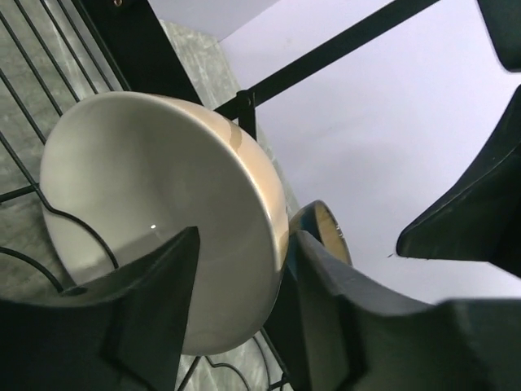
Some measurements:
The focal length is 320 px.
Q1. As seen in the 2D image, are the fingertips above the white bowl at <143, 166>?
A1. No.

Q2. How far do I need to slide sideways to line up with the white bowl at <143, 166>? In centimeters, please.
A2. Best guess: 5.2cm to the left.

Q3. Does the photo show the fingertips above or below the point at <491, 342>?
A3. The fingertips appear above the point at <491, 342> in the photo.

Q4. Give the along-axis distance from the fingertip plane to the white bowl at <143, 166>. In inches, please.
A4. Estimated 1.2in.

